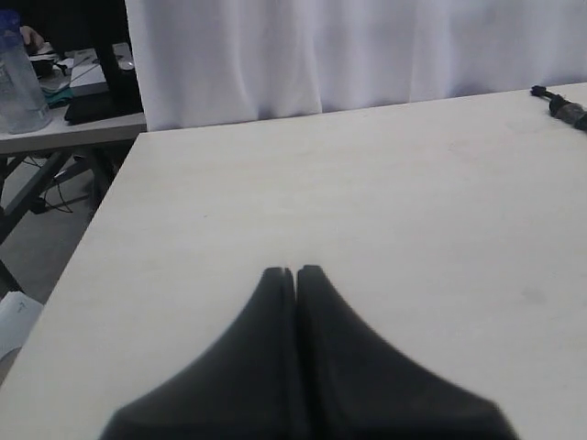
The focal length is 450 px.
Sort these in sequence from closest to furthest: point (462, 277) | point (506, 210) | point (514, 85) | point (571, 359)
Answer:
point (571, 359) < point (462, 277) < point (506, 210) < point (514, 85)

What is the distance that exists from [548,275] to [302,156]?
30.4 cm

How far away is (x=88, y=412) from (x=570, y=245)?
396mm

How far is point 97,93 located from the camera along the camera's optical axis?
31.68 inches

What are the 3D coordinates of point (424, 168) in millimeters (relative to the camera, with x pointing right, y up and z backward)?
(151, 36, -516)

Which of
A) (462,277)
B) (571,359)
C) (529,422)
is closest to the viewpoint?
(529,422)

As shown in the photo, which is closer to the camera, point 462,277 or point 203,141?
point 462,277

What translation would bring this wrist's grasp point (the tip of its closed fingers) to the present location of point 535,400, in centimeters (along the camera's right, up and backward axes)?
(14.8, -9.1, -16.1)

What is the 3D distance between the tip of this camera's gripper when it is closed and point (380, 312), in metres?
0.25

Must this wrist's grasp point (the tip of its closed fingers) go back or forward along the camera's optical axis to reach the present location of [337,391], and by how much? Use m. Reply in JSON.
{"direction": "back", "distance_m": 0.059}

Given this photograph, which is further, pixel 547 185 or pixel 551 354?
pixel 547 185

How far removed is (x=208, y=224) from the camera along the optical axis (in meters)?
0.47

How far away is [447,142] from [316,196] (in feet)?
0.62

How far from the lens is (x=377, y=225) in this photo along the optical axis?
1.440 feet

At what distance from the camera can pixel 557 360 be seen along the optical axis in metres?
0.30

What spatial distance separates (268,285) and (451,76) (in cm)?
63.2

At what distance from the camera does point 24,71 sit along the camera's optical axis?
71.3 cm

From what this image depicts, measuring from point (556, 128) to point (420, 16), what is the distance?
0.728 ft

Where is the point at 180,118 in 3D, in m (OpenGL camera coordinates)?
(-0.166, 0.120, -0.672)

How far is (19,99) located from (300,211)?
0.54 m

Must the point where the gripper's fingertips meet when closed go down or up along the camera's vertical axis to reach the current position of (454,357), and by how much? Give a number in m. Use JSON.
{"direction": "down", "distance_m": 0.076}

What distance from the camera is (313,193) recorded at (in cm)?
49.6

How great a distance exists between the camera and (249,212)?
47.9 cm

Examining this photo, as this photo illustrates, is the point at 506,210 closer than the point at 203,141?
Yes

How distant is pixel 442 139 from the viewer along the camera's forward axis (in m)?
0.57

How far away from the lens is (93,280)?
0.41 metres

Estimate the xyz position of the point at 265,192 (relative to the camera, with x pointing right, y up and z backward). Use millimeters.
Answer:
(-30, 8, -508)
